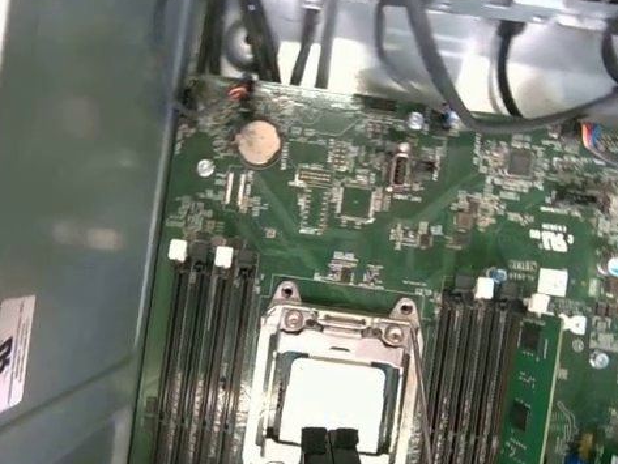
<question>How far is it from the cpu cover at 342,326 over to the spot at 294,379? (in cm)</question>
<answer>3.2</answer>
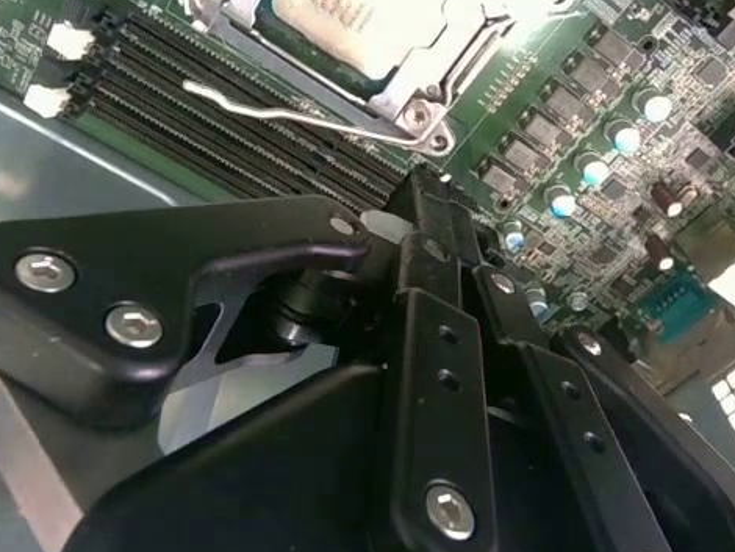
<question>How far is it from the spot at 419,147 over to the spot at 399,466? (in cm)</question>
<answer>14.5</answer>
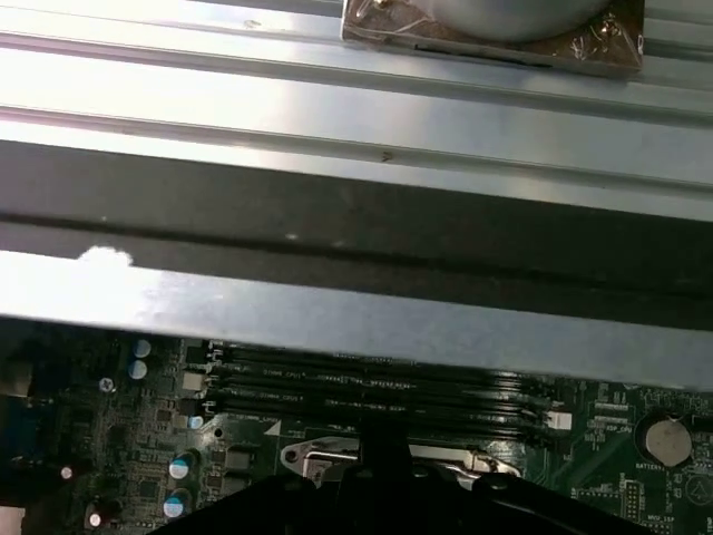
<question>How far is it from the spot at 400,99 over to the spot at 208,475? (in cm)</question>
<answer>20.3</answer>
